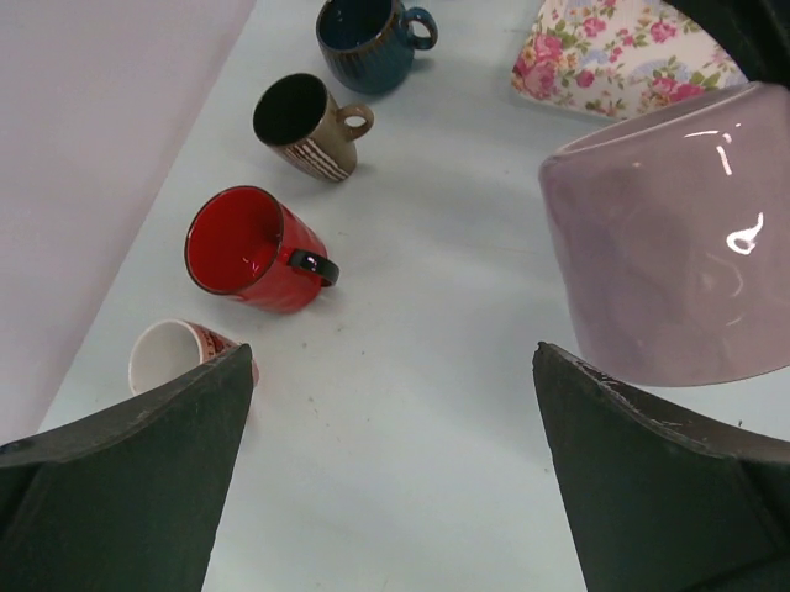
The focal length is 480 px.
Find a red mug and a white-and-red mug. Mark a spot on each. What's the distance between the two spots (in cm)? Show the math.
Red mug: pixel (248, 247), depth: about 43.4 cm
White-and-red mug: pixel (174, 358), depth: about 39.2 cm
Offset across the image: about 10.6 cm
Depth offset = 43.4 - 39.2 = 4.2 cm
Total distance = sqrt(offset across the image^2 + depth offset^2) = sqrt(10.6^2 + 4.2^2) = 11.4 cm
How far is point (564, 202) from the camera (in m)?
0.176
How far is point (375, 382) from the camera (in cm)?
39.5
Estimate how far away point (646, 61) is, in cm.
38.6
